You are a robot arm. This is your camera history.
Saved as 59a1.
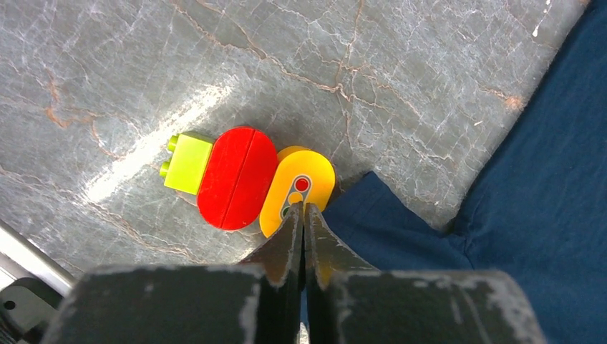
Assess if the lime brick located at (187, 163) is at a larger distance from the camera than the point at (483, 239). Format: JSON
{"estimate": false}
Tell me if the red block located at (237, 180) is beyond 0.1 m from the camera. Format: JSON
{"estimate": true}
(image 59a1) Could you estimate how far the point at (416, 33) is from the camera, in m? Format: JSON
{"estimate_m": 0.223}
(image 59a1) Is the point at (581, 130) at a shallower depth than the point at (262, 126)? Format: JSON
{"estimate": false}
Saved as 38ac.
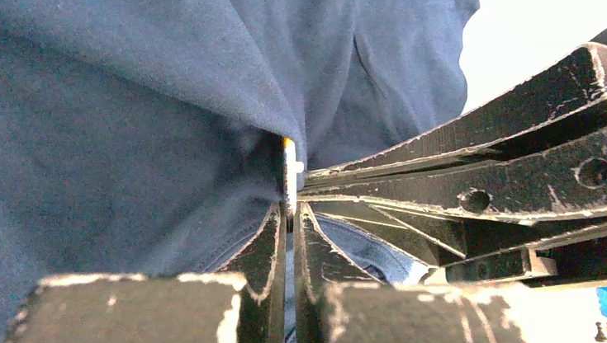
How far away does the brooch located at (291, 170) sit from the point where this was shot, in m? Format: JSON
{"estimate_m": 0.145}
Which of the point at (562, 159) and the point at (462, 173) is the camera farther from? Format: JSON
{"estimate": "point at (462, 173)"}
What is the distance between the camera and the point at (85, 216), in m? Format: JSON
{"estimate_m": 0.119}
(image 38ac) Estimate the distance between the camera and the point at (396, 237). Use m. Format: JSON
{"estimate_m": 0.170}
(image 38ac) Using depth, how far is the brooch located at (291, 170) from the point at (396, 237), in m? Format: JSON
{"estimate_m": 0.064}
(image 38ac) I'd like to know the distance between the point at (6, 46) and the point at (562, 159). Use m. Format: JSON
{"estimate_m": 0.163}
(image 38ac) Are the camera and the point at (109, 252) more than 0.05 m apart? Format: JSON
{"estimate": true}
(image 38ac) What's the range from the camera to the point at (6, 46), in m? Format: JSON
{"estimate_m": 0.100}
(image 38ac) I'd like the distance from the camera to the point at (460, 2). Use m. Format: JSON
{"estimate_m": 0.270}
